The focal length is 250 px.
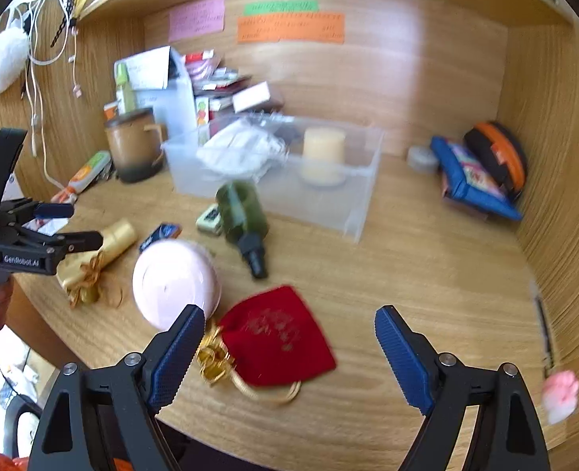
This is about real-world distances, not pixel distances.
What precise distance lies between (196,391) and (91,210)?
327mm

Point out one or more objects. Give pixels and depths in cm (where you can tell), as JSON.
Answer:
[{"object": "pink round case", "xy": [175, 283], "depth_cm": 13.7}, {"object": "orange-black case", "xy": [499, 151]}, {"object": "blue pouch", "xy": [470, 178], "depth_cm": 25.5}, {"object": "dark green bottle", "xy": [243, 218], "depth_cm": 20.9}, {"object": "red velvet pouch", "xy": [281, 337], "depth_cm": 14.4}]

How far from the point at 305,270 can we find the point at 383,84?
0.379 metres

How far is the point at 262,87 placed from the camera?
0.369 m

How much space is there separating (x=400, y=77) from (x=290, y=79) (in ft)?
0.686

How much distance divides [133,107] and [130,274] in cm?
37.0

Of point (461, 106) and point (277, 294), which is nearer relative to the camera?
point (277, 294)

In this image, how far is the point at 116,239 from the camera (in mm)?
205

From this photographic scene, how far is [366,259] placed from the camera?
223mm

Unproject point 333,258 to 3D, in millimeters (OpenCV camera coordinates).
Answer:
(41, 21, 223)

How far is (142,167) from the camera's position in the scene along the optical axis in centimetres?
33.3

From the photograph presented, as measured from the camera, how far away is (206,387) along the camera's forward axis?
12.9 centimetres

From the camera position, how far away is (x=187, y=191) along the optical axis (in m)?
0.307

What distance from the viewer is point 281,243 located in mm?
239

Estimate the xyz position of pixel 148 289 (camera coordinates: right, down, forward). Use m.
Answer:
(-0.090, 0.034, 0.136)

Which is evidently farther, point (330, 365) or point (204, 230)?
point (204, 230)

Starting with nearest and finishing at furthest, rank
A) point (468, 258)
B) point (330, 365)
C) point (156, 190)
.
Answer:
1. point (330, 365)
2. point (468, 258)
3. point (156, 190)

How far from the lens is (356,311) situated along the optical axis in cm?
17.9
